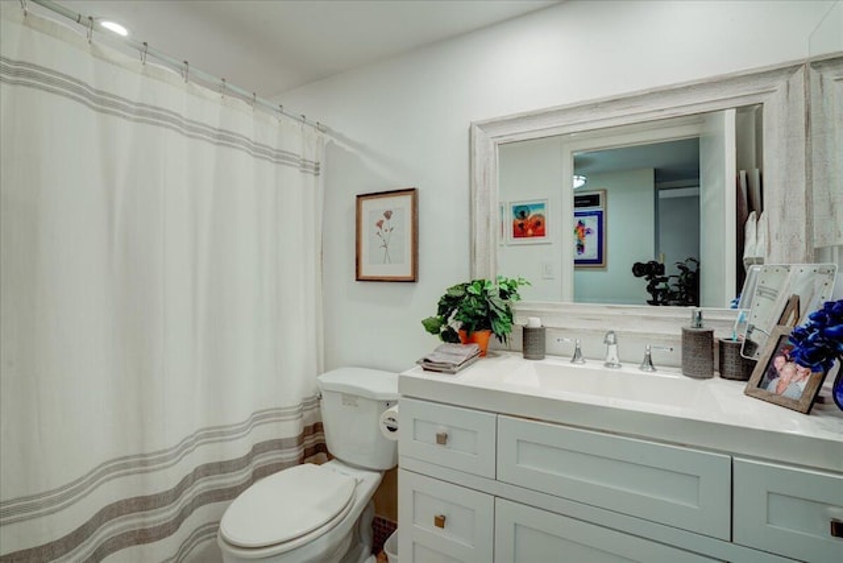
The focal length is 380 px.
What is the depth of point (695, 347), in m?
1.169
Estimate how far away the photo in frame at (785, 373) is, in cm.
95.4
